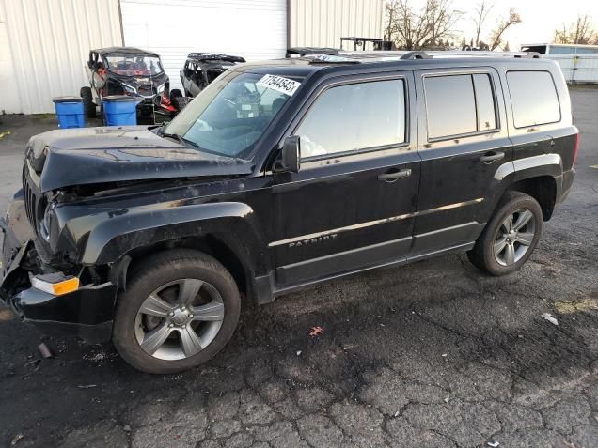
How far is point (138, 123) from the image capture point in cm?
1242

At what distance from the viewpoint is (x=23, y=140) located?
1168 centimetres

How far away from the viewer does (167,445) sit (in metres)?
2.47

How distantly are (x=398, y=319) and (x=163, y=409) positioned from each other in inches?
73.3

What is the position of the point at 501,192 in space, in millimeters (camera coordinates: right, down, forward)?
(1737, -274, 4071)

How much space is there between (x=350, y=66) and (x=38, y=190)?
2.20 metres

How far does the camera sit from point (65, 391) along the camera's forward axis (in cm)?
285

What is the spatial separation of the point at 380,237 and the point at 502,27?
56.2m

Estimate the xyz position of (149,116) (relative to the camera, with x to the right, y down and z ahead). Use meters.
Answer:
(-3.98, -2.86, 12.67)

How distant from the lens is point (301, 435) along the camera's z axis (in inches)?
100

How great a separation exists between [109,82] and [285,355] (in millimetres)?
11506

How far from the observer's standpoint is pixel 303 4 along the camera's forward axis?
18.4 m

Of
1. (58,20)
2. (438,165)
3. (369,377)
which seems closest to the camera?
(369,377)

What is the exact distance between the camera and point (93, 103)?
569 inches

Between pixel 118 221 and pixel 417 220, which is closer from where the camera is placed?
pixel 118 221

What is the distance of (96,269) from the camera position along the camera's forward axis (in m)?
2.65

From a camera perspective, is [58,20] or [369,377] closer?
[369,377]

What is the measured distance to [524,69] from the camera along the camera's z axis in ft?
13.4

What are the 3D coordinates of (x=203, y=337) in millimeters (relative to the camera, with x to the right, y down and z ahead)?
(-622, 742, 3095)

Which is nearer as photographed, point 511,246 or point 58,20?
point 511,246

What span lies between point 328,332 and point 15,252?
7.24 feet

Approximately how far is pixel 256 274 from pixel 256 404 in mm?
800

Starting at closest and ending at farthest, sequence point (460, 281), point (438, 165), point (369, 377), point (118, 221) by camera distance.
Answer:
point (118, 221), point (369, 377), point (438, 165), point (460, 281)
